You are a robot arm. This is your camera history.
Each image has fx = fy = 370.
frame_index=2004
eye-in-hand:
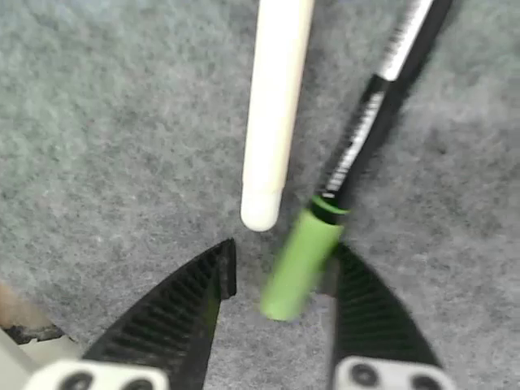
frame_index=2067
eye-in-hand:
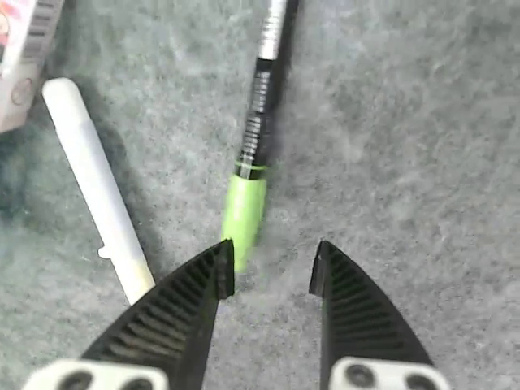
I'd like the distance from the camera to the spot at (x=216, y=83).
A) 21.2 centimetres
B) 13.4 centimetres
B

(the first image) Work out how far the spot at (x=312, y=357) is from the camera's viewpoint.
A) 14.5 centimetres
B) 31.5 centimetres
A

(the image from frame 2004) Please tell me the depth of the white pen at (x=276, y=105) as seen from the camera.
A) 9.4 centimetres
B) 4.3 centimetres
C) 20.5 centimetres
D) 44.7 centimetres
A

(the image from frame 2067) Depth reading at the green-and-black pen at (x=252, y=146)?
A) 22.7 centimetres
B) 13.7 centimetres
B

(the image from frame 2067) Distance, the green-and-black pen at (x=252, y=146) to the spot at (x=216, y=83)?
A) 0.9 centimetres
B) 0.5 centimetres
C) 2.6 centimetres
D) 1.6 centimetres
C

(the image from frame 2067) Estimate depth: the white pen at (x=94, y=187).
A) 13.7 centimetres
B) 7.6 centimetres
A

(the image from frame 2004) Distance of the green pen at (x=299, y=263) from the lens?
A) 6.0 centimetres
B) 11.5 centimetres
B

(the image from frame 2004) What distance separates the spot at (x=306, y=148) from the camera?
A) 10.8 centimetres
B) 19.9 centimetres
A

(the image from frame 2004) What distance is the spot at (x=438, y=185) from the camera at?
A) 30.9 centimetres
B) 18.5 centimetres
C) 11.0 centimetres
C

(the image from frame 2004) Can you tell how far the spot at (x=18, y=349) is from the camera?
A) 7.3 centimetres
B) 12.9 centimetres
B

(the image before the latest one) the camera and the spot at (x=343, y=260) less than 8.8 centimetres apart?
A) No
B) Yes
A

